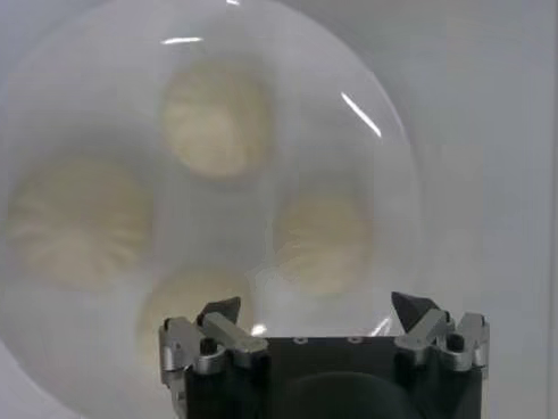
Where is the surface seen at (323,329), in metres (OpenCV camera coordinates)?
(0.037, 0.099, 0.307)

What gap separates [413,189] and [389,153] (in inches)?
1.58

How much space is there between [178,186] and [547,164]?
1.214 feet

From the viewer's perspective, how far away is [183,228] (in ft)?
0.91

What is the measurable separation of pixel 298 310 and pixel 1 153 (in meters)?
0.23

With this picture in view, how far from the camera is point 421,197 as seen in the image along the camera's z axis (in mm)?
331

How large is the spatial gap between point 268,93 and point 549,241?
1.081 ft

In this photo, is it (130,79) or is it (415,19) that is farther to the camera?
(415,19)

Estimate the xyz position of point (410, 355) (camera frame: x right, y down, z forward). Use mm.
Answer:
(53, 59, 146)

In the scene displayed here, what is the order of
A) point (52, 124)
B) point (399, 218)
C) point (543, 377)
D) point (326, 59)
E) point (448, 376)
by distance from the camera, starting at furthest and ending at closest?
point (543, 377)
point (399, 218)
point (326, 59)
point (52, 124)
point (448, 376)

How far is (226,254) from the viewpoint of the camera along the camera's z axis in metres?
0.29

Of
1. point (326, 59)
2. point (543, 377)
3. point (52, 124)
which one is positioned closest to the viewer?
point (52, 124)

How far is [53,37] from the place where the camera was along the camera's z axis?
0.24 metres

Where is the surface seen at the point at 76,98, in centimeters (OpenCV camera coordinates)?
(-13.2, -7.2, 25.3)

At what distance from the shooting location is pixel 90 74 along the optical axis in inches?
9.99

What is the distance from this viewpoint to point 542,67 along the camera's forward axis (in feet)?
1.23

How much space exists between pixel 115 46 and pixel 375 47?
8.19 inches

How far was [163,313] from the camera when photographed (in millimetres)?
275

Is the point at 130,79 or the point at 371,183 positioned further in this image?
the point at 371,183

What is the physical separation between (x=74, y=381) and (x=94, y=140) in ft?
0.54

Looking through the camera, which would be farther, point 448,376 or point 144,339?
point 144,339

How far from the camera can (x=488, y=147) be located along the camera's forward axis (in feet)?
1.17

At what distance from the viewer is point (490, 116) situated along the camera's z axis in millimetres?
357
